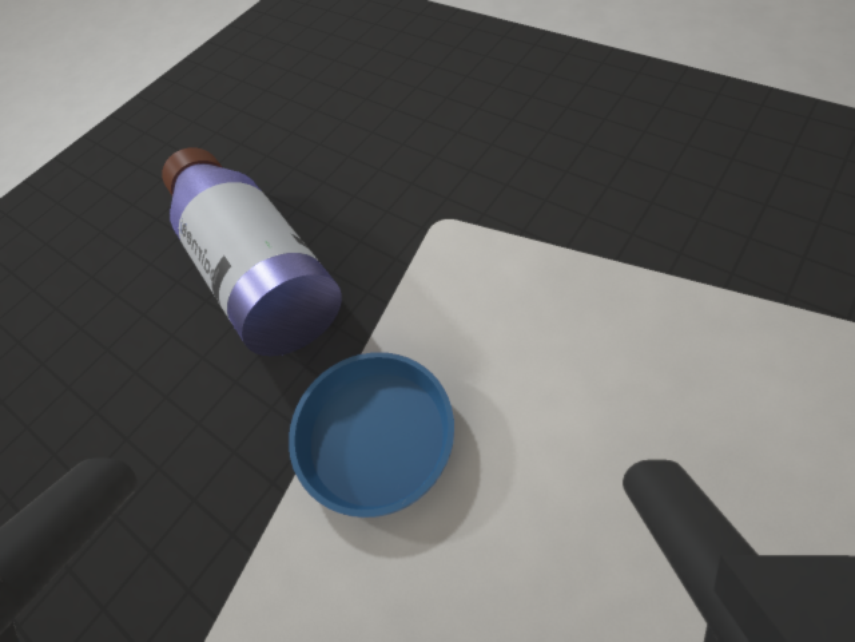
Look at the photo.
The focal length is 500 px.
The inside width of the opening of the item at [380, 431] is 2.4 in.
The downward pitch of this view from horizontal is 59 deg.
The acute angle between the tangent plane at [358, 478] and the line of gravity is 90 deg.
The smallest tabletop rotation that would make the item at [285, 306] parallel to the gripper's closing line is 53 deg.
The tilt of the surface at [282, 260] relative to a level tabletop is 24 deg.
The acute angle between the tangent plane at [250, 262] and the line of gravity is 85 deg.
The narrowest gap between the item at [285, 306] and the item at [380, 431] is 1.0 in.
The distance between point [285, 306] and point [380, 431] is 2.5 in.
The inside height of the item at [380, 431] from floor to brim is 0.4 in.
